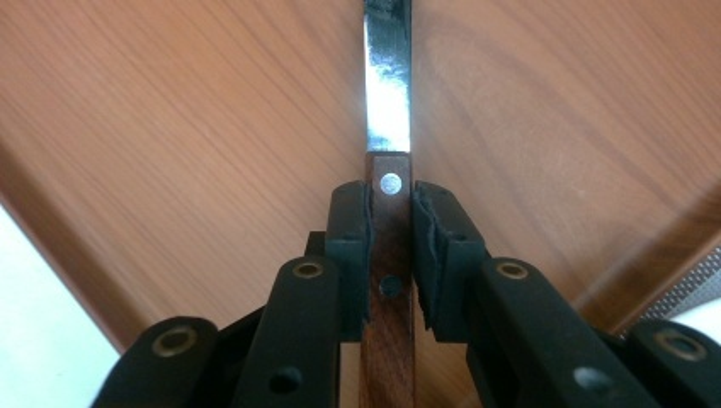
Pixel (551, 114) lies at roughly 5 inches from the camera.
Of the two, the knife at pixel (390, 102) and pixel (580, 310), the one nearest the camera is the knife at pixel (390, 102).
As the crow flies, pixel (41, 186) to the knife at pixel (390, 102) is 5 inches.
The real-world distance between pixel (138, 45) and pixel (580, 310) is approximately 7 inches.
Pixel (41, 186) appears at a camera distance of 5 inches.
